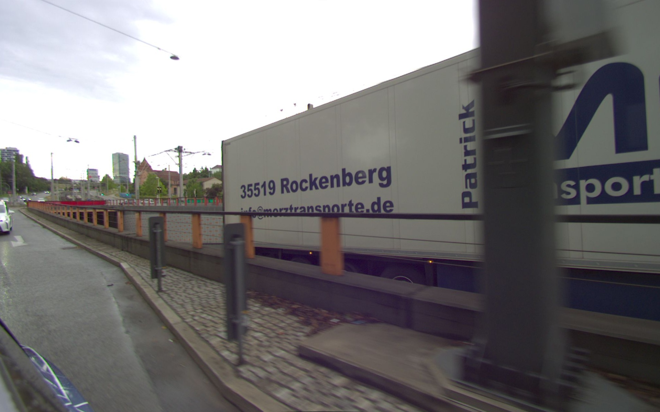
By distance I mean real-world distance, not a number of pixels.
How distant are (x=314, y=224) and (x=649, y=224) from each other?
11.5ft

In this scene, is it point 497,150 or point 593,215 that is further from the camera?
point 593,215

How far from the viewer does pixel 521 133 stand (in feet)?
6.42

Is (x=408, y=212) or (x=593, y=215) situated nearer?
(x=408, y=212)

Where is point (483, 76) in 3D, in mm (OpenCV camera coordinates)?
(969, -765, 2097)

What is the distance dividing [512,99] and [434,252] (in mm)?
3394

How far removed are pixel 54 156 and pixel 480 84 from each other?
77.0 meters

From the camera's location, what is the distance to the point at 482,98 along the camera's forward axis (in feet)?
6.94

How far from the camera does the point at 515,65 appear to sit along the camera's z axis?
1.99 metres

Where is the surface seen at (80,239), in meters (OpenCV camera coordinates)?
(-9.87, 1.38, 13.87)

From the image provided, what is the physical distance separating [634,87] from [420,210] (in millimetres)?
2555

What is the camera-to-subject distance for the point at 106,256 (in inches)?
373

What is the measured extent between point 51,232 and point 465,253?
831 inches

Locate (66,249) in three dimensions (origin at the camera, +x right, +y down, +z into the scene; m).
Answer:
(-9.06, 1.51, 12.04)

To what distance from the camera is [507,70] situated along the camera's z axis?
1939 mm

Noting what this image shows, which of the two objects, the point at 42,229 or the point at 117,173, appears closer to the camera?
the point at 42,229

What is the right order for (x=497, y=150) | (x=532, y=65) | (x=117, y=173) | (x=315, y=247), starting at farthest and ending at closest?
1. (x=117, y=173)
2. (x=315, y=247)
3. (x=497, y=150)
4. (x=532, y=65)

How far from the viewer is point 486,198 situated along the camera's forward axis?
211 cm

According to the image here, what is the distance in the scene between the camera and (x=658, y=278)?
340 cm

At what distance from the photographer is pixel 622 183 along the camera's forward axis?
360 centimetres

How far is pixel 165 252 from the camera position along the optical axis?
7690 millimetres

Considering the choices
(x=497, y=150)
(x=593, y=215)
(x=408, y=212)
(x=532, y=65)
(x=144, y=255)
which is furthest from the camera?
(x=144, y=255)

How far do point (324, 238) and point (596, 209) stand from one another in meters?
3.04
